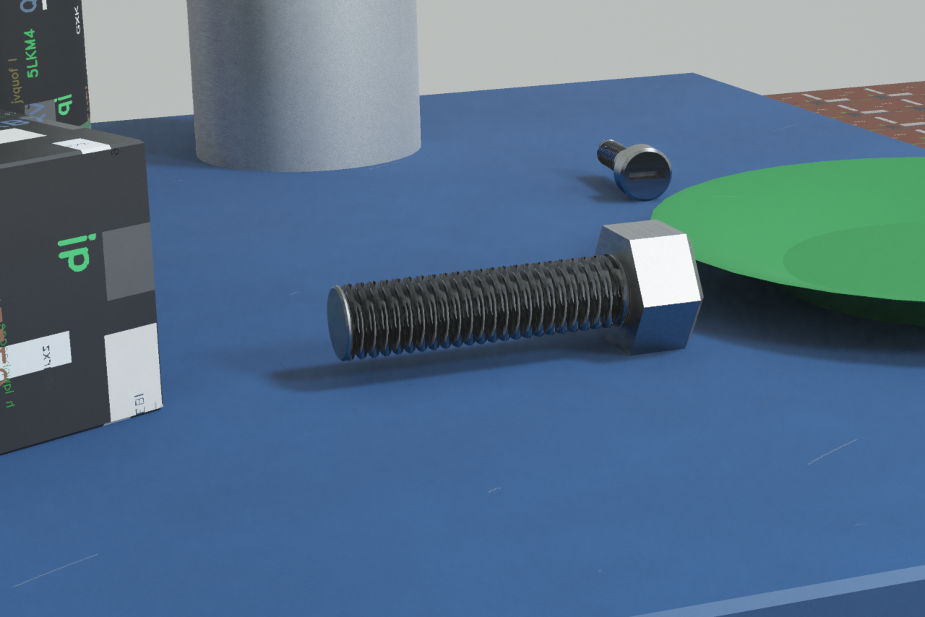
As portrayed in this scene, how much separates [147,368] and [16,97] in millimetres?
165

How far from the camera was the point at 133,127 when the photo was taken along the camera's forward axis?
33.41 inches

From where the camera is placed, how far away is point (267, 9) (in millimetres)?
734

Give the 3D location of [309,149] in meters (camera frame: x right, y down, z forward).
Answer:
(-0.058, -0.060, 0.748)

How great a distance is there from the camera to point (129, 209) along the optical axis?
46.4cm

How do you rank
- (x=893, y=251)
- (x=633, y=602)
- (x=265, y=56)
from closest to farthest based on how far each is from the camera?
1. (x=633, y=602)
2. (x=893, y=251)
3. (x=265, y=56)

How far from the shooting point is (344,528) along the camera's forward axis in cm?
40.6

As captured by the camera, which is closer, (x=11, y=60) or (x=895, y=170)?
(x=11, y=60)

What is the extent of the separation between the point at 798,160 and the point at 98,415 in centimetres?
36.2

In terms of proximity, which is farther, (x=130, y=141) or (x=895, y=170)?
(x=895, y=170)

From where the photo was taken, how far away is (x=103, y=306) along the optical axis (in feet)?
1.524

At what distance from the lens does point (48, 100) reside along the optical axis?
61.7 cm

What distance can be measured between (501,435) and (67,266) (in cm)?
10.8

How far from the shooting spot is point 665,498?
0.418 m

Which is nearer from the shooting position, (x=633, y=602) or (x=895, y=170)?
(x=633, y=602)

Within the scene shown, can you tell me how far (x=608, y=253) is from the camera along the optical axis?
52.1 cm

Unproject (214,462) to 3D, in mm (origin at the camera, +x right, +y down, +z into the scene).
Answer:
(-56, 35, 446)

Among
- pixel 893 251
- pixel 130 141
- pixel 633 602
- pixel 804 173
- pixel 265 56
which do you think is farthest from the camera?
pixel 265 56

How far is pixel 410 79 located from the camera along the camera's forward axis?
770 mm

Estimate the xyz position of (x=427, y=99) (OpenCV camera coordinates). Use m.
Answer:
(-0.016, -0.095, 0.898)

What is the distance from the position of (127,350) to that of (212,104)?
0.301 metres

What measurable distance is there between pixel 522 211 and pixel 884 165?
123mm

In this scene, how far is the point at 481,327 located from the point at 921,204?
0.202 metres
